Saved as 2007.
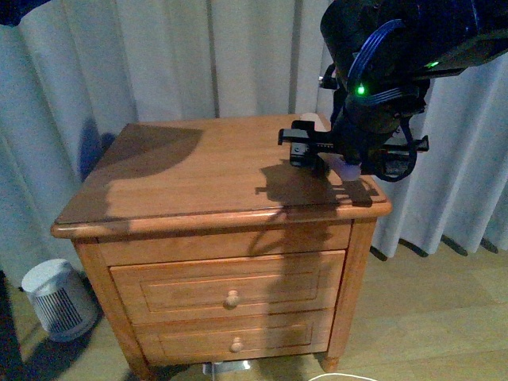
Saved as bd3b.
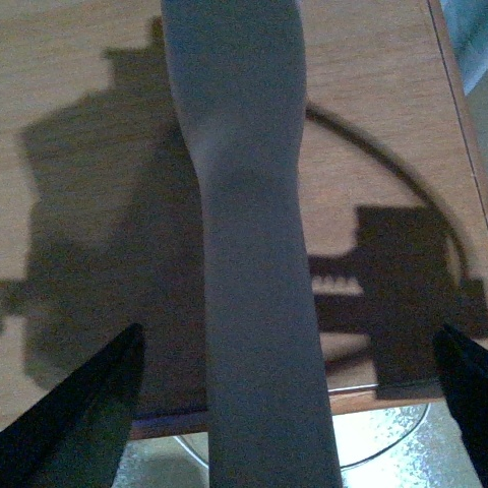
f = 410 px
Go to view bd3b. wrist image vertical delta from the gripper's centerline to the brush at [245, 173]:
Up by 3.7 cm
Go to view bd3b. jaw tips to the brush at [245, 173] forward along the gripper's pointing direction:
1.5 cm
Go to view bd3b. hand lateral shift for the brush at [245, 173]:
Left by 1.0 cm
